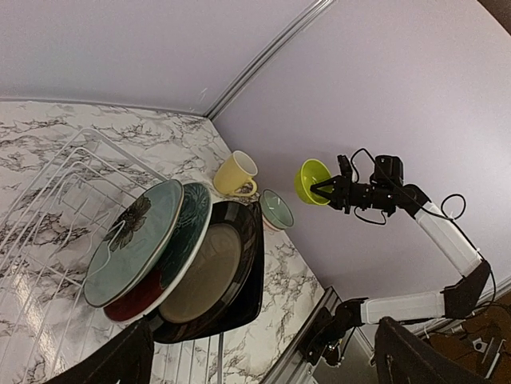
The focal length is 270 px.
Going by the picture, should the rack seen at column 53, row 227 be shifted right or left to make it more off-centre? left
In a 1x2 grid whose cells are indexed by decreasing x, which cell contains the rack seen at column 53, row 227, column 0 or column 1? column 1
